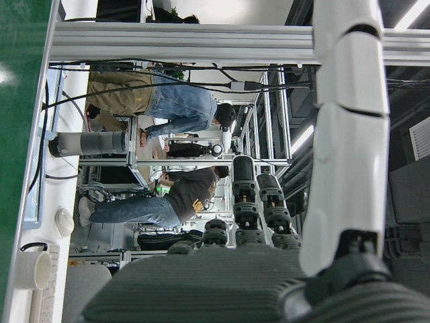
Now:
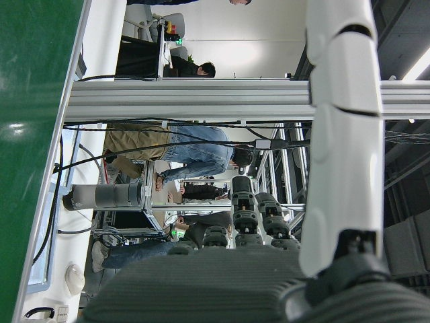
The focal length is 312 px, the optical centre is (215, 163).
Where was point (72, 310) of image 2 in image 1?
[63, 250]
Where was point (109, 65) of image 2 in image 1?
[89, 10]
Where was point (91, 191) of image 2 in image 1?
[76, 138]
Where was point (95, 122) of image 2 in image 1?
[78, 63]
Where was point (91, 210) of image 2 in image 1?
[76, 158]
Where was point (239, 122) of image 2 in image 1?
[217, 65]
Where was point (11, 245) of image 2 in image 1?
[14, 153]
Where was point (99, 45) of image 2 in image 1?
out of view
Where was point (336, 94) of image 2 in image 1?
on the gripper
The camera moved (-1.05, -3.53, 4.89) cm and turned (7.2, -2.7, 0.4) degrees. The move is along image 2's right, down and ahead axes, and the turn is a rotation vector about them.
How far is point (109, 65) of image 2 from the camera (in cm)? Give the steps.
In image 1: (89, 10)
Lens distortion: small
With the camera's turn undone = (89, 10) rotated by (-7.2, 2.7, -0.4) degrees = (111, 59)
Shift in y = 59 - 65 = -6 px, too small to triangulate
Estimated depth ~ 130.2 cm
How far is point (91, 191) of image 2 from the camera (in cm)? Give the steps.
In image 1: (76, 138)
Lens distortion: small
With the camera's turn undone = (76, 138) rotated by (-7.2, 2.7, -0.4) degrees = (94, 178)
Shift in y = 178 - 191 = -13 px
Pixels from centre = 178 - 163 = 15 px
Depth = (focal length * move down - pixels from centre * move ahead) / shift = (312 * (-3.53) - 15 * 4.89) / (-13) = (-1101.36 - 73.35) / (-13) = -1174.71 / (-13) = 90.4 cm
